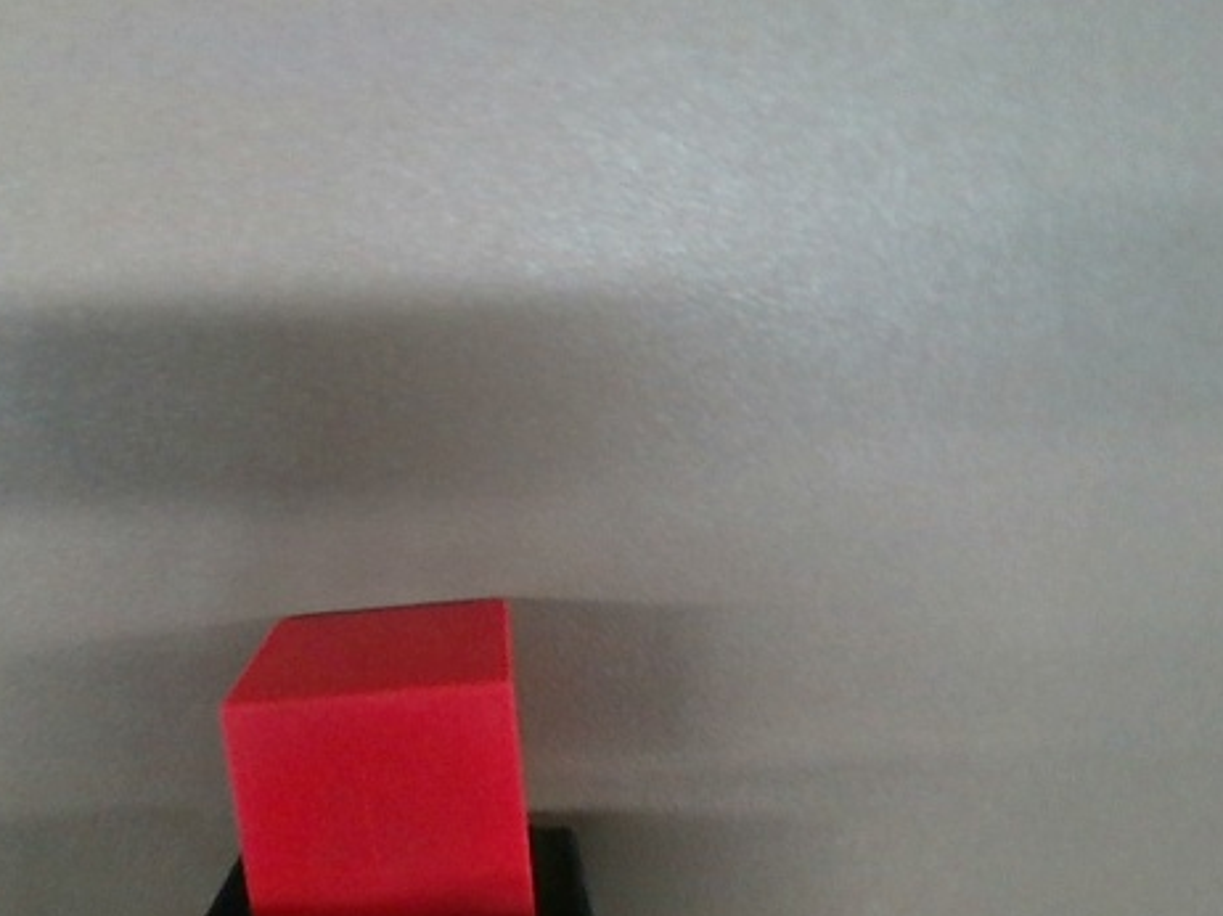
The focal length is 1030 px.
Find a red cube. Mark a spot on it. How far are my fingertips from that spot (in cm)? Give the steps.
Where the fingertips would meet: pixel (410, 882), depth: about 16.4 cm
Red cube: pixel (369, 718), depth: about 11.9 cm
Ahead = object depth - fingertip depth = 11.9 - 16.4 = -4.5 cm
Right of the fingertips: about -0.2 cm
Down from the fingertips: about -3.6 cm
Distance = sqrt(ahead^2 + right^2 + down^2) = sqrt((-4.5)^2 + (-0.2)^2 + (-3.6)^2) = 5.8 cm
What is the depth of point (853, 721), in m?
0.15
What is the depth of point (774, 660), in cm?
14.9
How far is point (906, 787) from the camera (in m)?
0.15
